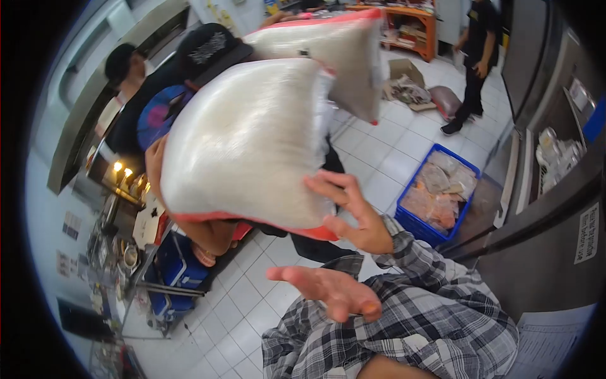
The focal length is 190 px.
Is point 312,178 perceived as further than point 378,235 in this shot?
Yes

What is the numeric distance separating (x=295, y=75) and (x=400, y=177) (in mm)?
1542

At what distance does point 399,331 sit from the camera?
17.9cm

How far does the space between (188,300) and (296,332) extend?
1.985 meters

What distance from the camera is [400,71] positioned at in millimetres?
2019

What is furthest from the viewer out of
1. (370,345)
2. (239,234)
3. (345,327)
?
(239,234)

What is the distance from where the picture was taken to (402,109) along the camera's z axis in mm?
1880

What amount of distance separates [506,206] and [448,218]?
1.856 feet

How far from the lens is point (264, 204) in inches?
11.52

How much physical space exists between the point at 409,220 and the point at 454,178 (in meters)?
0.420

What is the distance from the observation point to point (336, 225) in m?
0.249

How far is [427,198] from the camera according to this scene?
1.073m

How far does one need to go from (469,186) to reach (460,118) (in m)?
0.984

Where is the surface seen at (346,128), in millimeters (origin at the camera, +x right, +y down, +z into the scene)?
(230, -615, 1938)

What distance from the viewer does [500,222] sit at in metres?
0.446

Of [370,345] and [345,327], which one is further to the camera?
[345,327]

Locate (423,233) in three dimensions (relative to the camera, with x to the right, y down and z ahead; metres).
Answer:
(0.644, 0.298, 1.127)

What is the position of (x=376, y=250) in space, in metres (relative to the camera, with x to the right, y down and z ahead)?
(0.073, 0.087, 0.255)

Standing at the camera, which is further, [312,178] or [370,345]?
[312,178]

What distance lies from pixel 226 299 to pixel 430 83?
3.317m

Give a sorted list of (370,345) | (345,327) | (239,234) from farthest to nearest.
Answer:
(239,234) > (345,327) > (370,345)

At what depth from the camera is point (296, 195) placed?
0.981 feet

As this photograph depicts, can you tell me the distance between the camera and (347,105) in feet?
2.038
